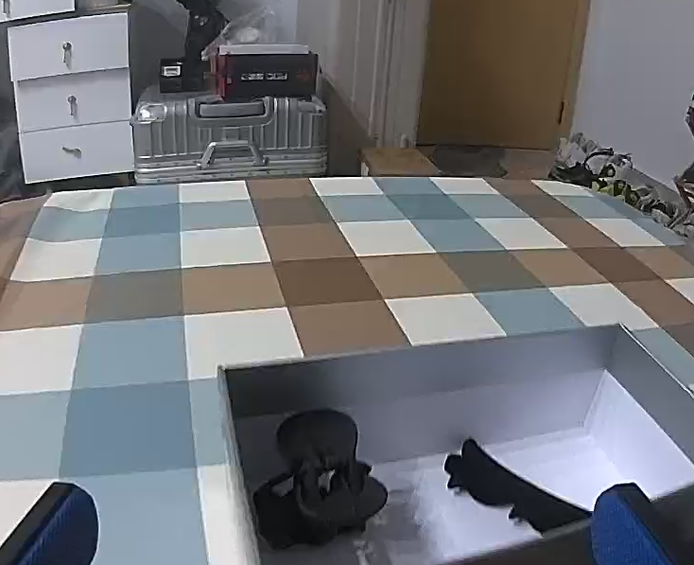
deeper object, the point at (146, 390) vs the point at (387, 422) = The point at (146, 390)
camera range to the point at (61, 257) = 40.2 cm
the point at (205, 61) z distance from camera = 145.2 cm
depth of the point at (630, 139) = 205.8 cm
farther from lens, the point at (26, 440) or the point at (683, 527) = The point at (26, 440)
